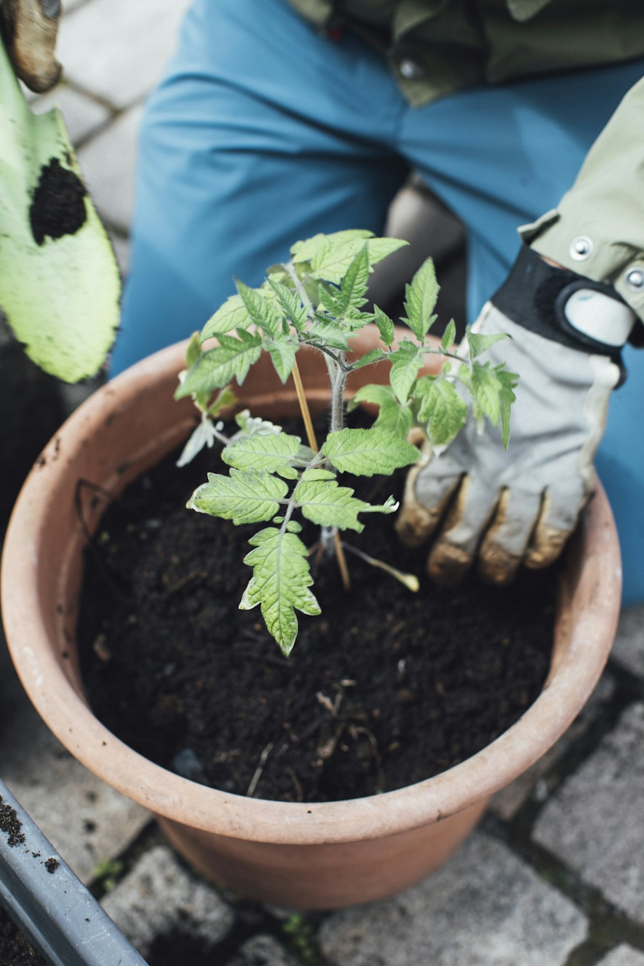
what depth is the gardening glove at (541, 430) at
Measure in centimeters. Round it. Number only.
67

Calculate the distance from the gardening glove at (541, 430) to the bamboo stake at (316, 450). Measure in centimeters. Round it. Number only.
13

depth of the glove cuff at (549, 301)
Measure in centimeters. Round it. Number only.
67

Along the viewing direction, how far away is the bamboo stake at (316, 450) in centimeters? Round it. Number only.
66

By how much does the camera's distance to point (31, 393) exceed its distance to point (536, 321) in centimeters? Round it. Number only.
26

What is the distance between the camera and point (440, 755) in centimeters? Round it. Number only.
68

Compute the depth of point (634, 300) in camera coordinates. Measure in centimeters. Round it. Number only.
66

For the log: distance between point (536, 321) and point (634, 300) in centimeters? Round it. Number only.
6

